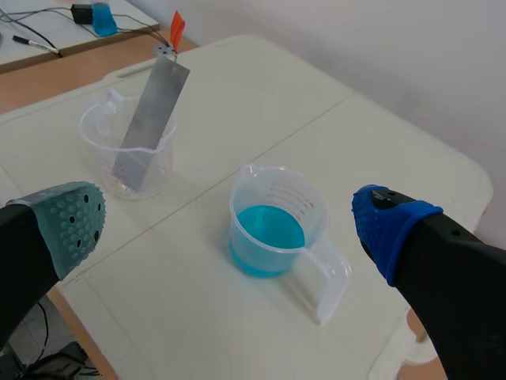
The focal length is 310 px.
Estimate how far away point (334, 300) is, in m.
0.274
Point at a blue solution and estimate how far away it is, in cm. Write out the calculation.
Position in the image: (104, 24)
Edge pixels: (92, 19), (112, 18)
Size in pixels = √((112 - 92)² + (19 - 18)²) = 20 px
Physical size ≈ 5.7 cm
Depth = focal length × physical size / size in pixels = 310 × 5.7 / 20 = 88.3 cm
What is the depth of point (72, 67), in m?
0.847
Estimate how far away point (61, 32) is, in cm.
91.6
